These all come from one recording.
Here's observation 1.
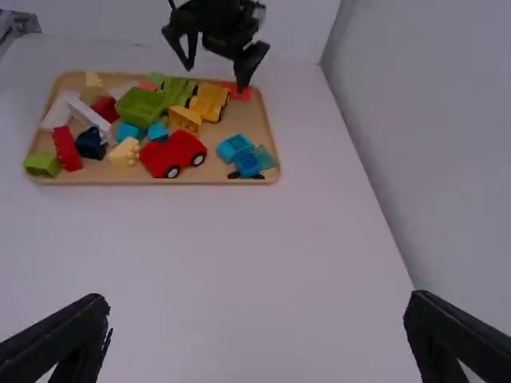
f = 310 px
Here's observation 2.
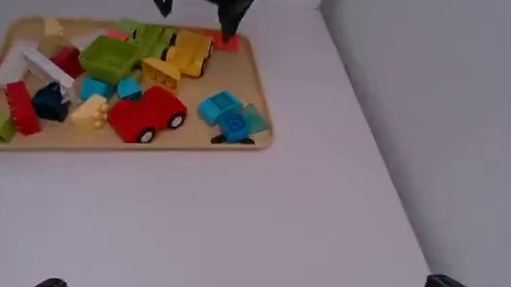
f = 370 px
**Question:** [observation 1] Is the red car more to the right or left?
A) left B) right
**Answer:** A

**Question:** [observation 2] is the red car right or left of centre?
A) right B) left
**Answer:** B

